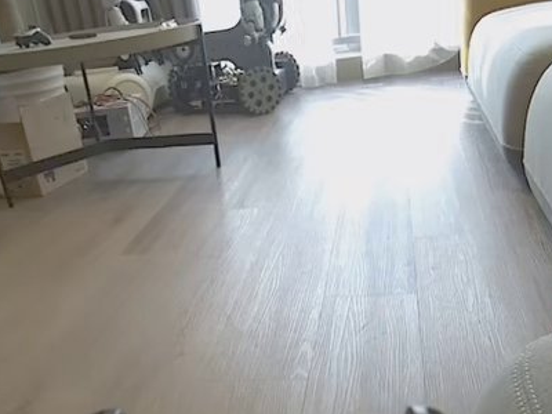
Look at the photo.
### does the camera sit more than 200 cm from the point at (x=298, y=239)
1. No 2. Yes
1.

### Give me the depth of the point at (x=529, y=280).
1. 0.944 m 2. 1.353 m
2.

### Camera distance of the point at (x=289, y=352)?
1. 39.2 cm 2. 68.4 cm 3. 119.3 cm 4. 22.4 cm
3.

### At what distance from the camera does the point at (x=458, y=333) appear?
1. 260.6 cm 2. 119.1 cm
2.

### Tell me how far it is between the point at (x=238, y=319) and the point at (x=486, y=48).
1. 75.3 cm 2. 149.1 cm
2.

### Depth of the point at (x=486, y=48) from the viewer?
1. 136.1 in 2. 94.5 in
2.

